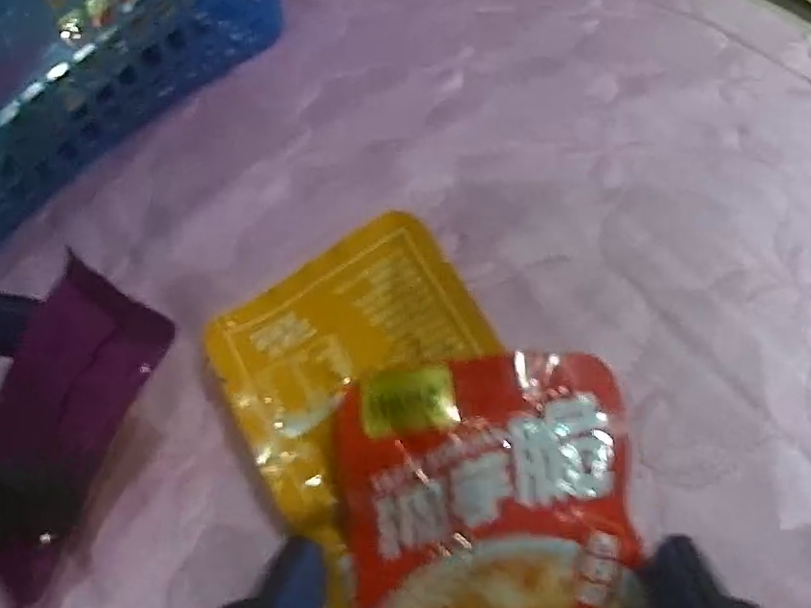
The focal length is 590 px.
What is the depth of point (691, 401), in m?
0.133
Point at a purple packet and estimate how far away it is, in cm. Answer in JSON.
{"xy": [69, 404], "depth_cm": 11.3}
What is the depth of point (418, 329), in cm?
13.3
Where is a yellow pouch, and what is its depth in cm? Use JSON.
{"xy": [330, 317], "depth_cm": 13.4}
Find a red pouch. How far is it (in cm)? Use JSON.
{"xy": [504, 588], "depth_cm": 10.2}
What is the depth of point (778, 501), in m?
0.122
